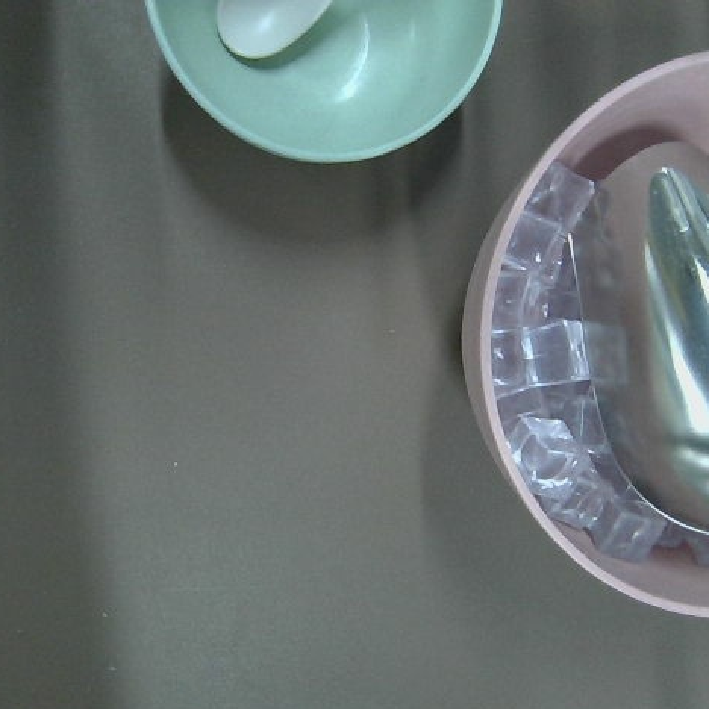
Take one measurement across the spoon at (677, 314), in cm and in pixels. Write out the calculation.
Physical size ≈ 14.2 cm
Endpoints: (677, 143), (677, 521)
Size in pixels = 521 - 143 = 378 px
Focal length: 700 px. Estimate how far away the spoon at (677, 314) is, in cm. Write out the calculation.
Depth = focal length × physical size / size in pixels = 700 × 14.2 / 378 = 26.3 cm
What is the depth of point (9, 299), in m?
0.302
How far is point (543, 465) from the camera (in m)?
0.264
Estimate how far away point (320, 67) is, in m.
0.309
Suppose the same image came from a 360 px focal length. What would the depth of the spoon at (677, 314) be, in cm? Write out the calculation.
Depth = focal length × physical size / size in pixels = 360 × 14.2 / 378 = 13.5 cm
